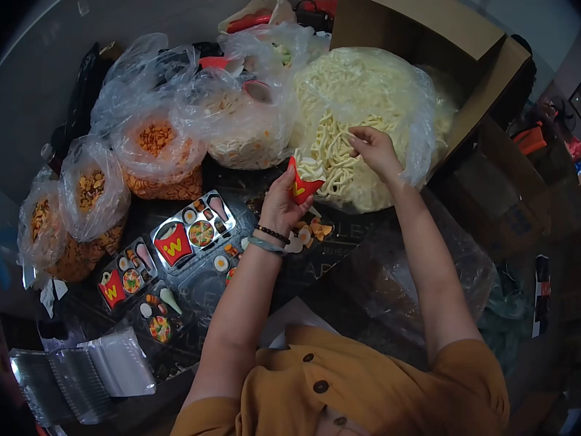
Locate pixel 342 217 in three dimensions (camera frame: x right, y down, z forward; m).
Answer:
(0.122, -0.002, 0.511)

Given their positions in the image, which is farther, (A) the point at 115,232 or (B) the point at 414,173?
(A) the point at 115,232

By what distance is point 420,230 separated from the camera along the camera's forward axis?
0.32 meters

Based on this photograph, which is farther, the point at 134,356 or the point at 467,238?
the point at 467,238

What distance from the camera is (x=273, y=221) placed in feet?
1.20

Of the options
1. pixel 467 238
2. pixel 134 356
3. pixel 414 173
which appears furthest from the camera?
pixel 467 238

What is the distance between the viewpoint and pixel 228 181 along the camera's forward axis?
1.762ft

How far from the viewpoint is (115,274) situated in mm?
401

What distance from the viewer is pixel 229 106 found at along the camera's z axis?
524 millimetres

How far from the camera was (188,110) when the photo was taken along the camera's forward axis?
1.218ft

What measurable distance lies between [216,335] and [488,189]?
106.0cm

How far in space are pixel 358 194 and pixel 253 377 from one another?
1.352 ft

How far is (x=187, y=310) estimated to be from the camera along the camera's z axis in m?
0.41

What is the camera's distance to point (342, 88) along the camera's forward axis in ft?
1.49

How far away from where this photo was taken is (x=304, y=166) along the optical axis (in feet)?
1.35

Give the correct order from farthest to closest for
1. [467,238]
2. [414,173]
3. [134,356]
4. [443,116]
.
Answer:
[467,238]
[443,116]
[134,356]
[414,173]

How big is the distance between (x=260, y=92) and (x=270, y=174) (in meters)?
0.20

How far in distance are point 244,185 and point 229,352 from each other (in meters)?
0.38

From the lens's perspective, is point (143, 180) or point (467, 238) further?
point (467, 238)

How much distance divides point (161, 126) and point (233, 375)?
61.0 centimetres

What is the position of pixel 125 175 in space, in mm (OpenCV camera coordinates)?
(-394, -99, 416)

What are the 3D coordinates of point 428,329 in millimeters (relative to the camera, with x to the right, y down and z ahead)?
(207, 170, 261)

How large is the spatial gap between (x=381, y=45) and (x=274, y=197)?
0.57 metres
